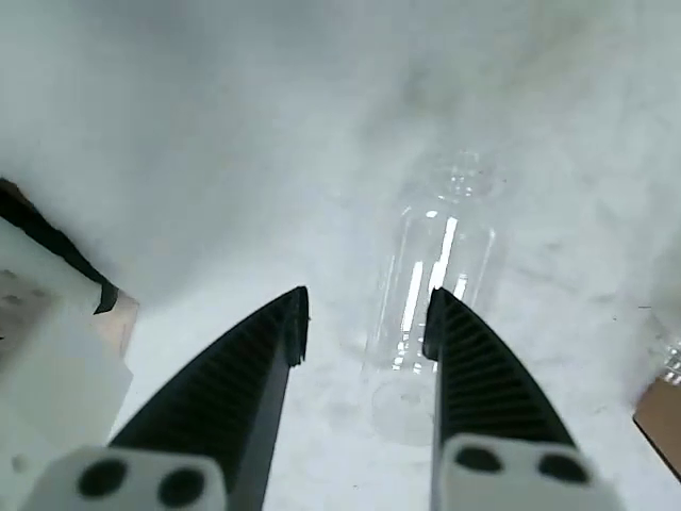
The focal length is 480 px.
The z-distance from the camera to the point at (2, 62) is 6 inches.
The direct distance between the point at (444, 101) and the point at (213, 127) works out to 3 inches.
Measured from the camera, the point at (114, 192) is 7 inches away.
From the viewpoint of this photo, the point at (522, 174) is 7 inches away.
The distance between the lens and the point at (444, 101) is 7 inches.
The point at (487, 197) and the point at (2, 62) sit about 7 inches from each other.
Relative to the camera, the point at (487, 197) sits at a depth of 7 inches.
